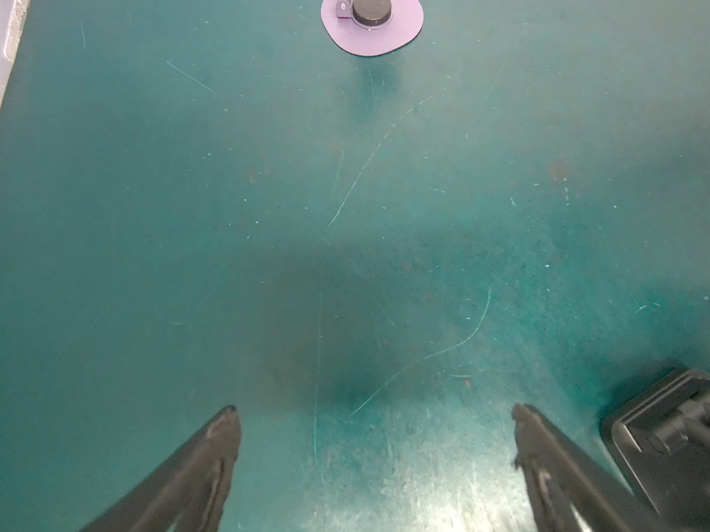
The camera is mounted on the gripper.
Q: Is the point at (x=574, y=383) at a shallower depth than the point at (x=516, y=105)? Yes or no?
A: yes
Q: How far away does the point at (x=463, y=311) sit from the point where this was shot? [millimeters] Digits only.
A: 179
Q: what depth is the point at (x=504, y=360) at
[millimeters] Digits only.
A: 170
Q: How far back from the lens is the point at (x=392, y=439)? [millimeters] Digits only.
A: 165
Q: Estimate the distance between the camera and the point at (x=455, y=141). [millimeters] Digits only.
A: 210
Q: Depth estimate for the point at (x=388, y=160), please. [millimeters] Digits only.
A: 210
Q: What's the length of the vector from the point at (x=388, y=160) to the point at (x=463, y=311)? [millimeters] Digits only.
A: 110
